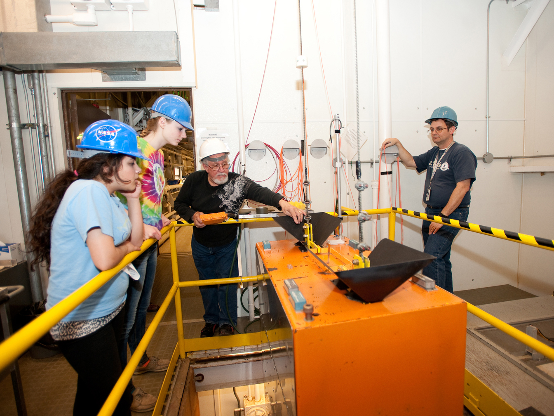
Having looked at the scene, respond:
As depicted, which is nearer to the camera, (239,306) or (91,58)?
(91,58)

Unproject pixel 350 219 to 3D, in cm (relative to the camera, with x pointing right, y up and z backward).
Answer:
(78, -12, -290)

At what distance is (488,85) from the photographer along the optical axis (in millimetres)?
2969

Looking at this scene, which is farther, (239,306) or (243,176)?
(239,306)

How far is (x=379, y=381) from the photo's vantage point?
0.95 m

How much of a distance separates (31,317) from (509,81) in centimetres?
521

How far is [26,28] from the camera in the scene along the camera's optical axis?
2320 mm

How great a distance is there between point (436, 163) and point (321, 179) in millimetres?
1030

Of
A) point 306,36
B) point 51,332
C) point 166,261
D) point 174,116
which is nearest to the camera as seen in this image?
point 51,332

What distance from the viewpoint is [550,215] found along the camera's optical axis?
2.92 m

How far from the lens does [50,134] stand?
8.33ft

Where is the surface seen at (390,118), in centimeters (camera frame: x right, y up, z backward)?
(107, 85, -262)

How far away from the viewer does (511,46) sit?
2943 mm

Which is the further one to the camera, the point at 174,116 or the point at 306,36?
the point at 306,36

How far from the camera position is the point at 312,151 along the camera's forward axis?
109 inches

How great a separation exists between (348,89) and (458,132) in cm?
131

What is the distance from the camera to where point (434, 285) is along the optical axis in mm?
1104

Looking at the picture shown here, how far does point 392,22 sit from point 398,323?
300 cm

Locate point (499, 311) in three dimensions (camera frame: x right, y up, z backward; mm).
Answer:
(2044, -953, -2537)

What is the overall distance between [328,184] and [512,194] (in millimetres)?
2180

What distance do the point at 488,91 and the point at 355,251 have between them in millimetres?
2798

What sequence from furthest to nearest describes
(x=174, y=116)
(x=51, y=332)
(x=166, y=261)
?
(x=166, y=261)
(x=174, y=116)
(x=51, y=332)

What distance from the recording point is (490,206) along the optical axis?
312cm
